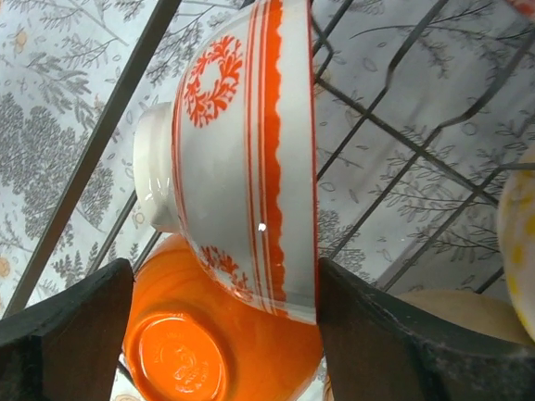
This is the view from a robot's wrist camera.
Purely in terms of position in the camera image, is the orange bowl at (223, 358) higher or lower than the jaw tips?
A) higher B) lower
B)
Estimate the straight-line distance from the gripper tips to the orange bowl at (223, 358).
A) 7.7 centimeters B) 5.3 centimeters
B)
